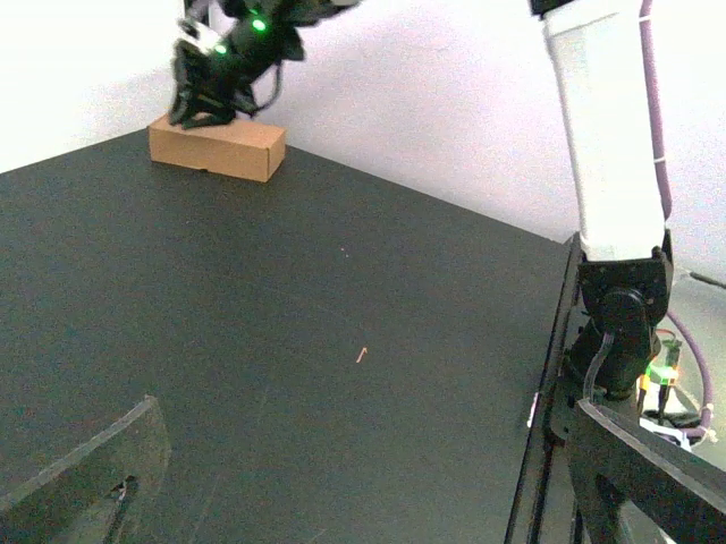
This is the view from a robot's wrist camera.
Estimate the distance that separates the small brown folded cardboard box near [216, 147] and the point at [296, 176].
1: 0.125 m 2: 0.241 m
1: 0.125 m
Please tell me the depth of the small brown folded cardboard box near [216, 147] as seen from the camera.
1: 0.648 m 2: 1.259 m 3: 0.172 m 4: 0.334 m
1: 0.648 m
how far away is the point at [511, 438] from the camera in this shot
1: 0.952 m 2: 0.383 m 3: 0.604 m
2: 0.383 m
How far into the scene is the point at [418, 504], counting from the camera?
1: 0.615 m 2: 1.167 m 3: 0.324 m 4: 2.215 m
3: 0.324 m
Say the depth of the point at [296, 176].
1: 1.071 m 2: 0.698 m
2: 0.698 m
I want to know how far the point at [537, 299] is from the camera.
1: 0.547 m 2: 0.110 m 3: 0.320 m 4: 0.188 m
1: 0.547 m
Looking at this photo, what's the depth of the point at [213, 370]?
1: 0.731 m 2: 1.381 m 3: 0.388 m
3: 0.388 m
